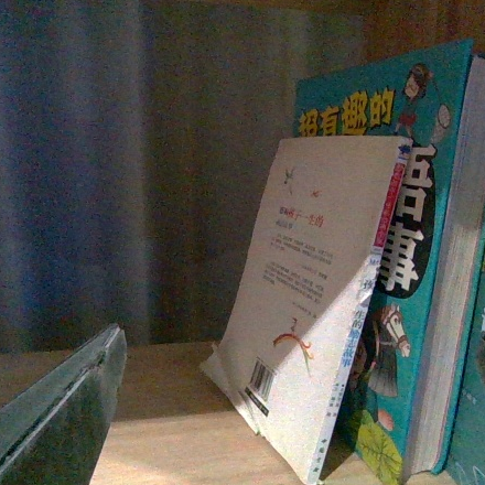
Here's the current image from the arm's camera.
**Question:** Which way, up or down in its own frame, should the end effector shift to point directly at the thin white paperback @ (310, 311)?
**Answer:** down

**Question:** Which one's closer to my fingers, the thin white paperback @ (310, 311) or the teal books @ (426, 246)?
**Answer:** the teal books

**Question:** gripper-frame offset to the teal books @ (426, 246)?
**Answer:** 80 mm right; 45 mm down; 127 mm forward

